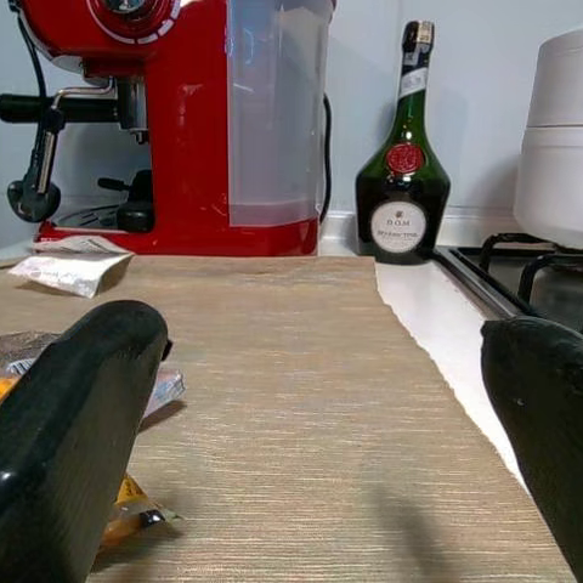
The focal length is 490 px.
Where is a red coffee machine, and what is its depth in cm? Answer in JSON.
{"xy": [213, 81], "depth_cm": 38.5}
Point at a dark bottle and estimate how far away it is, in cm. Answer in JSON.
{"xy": [403, 185], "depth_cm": 48.7}
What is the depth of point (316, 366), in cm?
26.0
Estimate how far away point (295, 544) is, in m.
0.14
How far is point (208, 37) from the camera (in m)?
0.38
